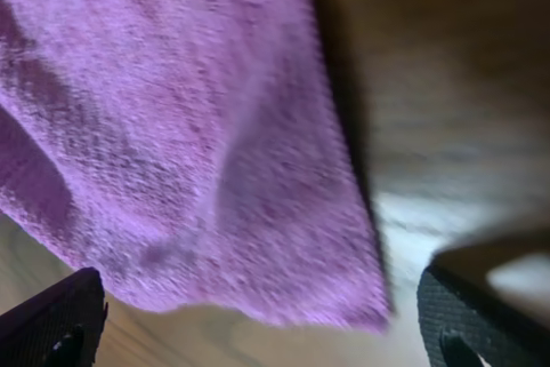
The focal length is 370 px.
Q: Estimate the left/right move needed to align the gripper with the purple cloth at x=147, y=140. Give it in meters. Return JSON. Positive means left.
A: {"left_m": 0.046}
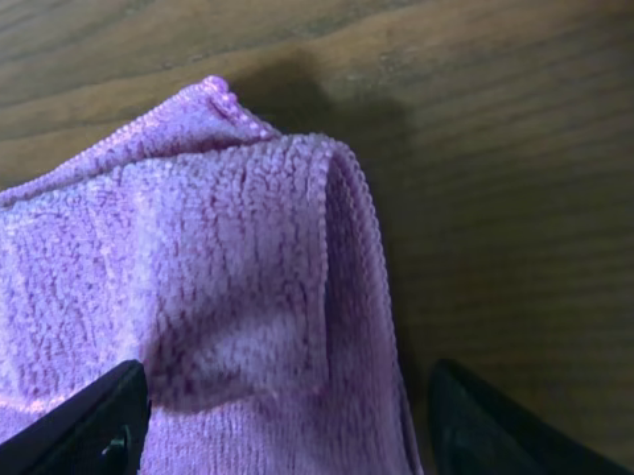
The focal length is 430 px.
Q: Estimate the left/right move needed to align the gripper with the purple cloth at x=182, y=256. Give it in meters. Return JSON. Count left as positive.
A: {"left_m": 0.023}
